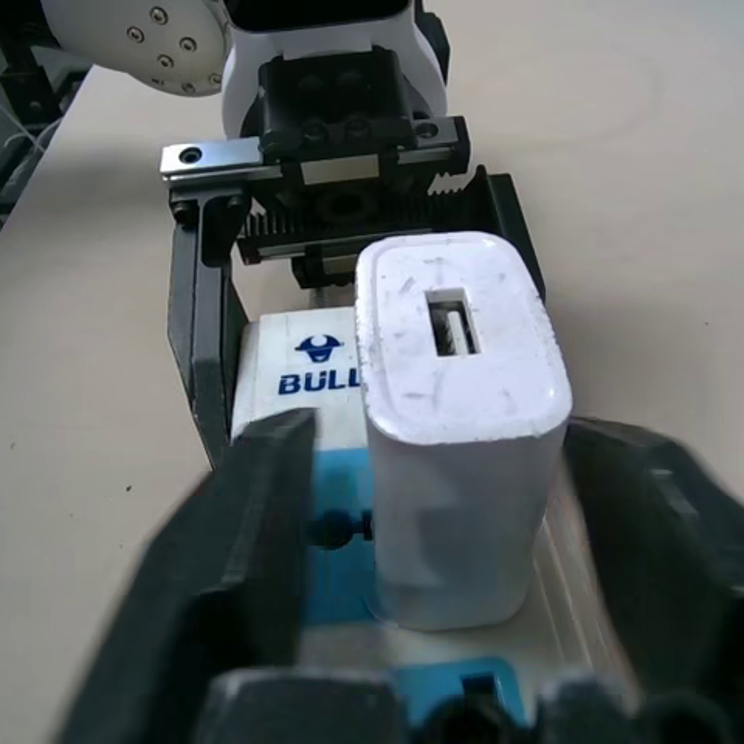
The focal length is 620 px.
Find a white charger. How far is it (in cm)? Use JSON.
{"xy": [462, 420], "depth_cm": 8.1}
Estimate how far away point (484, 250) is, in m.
0.105
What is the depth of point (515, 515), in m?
0.090
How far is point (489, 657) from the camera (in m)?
0.103
